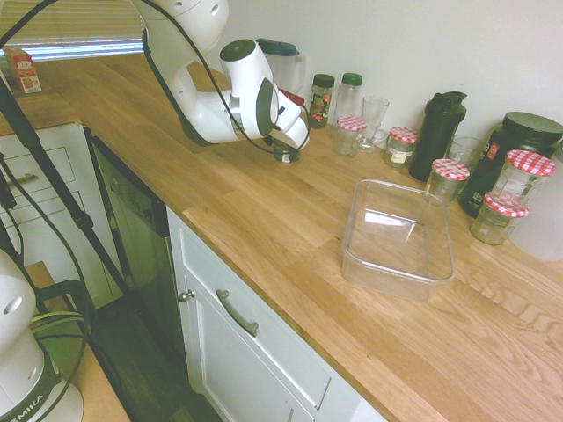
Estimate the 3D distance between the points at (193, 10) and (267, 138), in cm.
51.3
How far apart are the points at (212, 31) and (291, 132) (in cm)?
32.2
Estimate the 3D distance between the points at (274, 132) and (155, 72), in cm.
32.1
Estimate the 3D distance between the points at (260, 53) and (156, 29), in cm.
23.4
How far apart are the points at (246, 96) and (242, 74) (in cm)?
3.9
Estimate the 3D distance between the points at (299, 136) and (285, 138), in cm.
4.7
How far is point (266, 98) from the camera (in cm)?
62.4
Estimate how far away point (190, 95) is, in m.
0.620
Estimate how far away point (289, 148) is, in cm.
85.0
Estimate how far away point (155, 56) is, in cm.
49.7
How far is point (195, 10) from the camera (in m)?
0.411
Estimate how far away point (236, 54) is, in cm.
60.8
